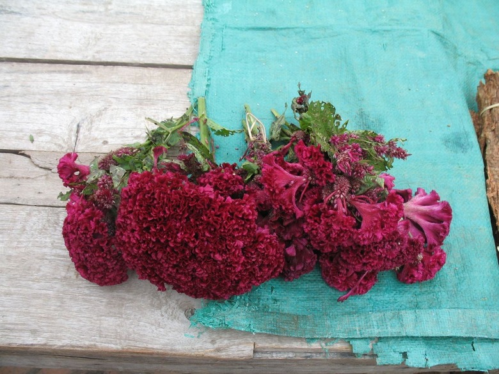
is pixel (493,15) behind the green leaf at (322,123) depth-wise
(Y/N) Y
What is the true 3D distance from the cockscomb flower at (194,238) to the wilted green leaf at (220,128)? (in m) 0.16 m
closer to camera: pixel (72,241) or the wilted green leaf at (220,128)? pixel (72,241)
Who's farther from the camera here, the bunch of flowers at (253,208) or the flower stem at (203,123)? the flower stem
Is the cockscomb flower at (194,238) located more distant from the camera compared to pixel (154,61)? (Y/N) N
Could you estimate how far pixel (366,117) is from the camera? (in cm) 66 cm
